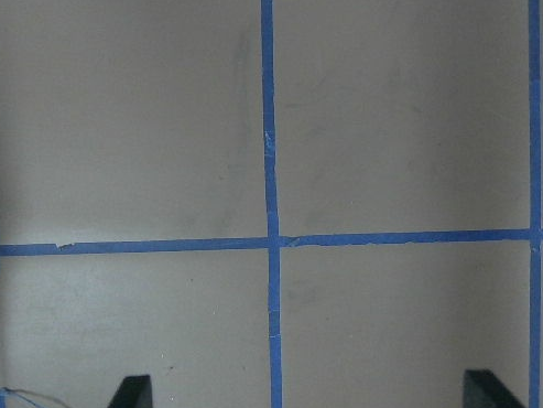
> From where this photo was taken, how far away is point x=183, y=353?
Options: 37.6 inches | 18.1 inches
18.1 inches
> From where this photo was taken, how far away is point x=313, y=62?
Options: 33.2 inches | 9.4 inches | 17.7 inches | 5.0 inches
17.7 inches
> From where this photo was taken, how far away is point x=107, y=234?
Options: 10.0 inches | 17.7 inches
17.7 inches
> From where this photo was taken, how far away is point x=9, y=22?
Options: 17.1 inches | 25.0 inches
17.1 inches
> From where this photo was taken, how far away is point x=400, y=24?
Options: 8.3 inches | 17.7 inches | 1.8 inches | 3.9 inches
17.7 inches
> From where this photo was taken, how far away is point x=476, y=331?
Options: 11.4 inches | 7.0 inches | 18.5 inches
18.5 inches
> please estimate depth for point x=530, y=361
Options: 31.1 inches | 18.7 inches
18.7 inches
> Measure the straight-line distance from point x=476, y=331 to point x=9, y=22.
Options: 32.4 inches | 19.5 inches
19.5 inches
